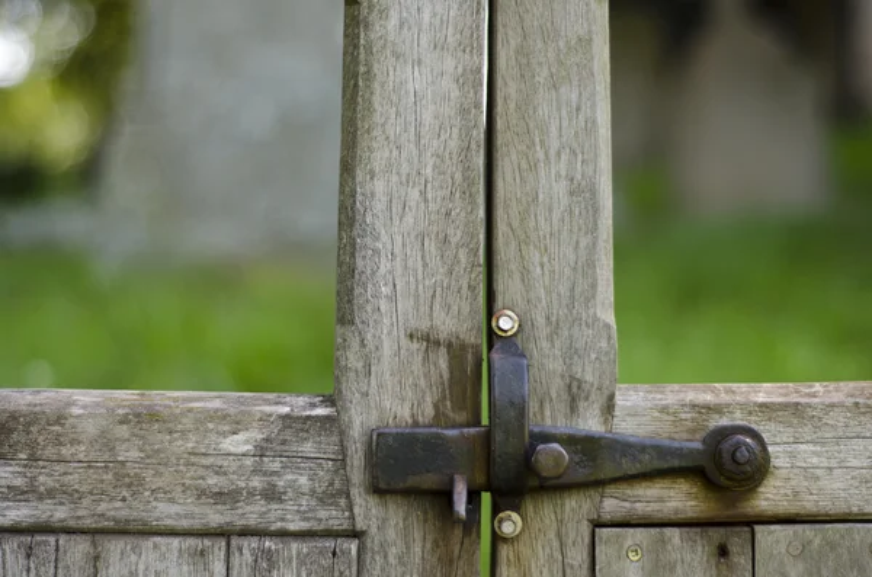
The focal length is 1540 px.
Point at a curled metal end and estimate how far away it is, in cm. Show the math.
Pixel: (736, 457)
Edges: (712, 429), (759, 484)
Span in pixels = √((759 - 712)² + (484 - 429)²) = 72 px
Actual span ≈ 4.0 cm
Distance from the camera = focal length · actual span / span in pixels = 1540 · 4.0 / 72 = 85.6 cm
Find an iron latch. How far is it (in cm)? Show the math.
Pixel: (544, 451)
Edges: (372, 448), (768, 454)
Span in pixels = √((768 - 372)² + (454 - 448)²) = 396 px
Actual span ≈ 21.8 cm
Distance from the camera = focal length · actual span / span in pixels = 1540 · 21.8 / 396 = 84.8 cm
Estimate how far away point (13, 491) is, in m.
0.86
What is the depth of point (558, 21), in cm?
87.1
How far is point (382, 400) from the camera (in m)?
0.86
